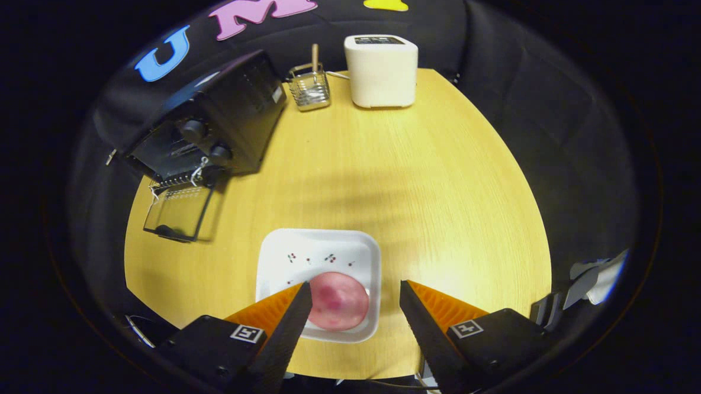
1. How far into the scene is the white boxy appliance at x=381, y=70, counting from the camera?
26.4 cm
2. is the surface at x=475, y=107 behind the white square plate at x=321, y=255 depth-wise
yes
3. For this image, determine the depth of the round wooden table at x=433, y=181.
26.0 cm
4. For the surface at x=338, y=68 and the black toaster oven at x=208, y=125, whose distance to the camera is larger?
the surface at x=338, y=68
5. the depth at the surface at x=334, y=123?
35.5 cm
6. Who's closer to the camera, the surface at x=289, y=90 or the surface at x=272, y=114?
the surface at x=272, y=114
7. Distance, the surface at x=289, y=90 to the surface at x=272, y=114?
20.5 cm
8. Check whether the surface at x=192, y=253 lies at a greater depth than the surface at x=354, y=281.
yes
